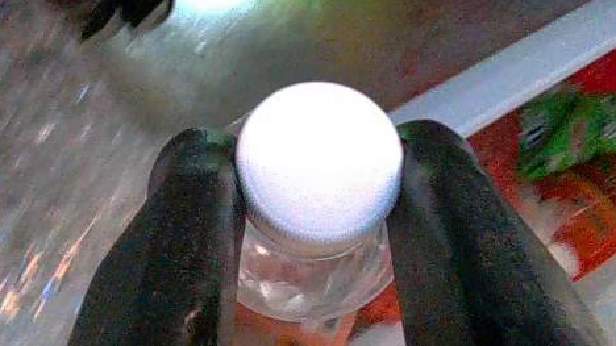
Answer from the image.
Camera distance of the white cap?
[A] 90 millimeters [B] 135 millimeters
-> [A]
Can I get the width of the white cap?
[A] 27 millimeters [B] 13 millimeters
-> [A]
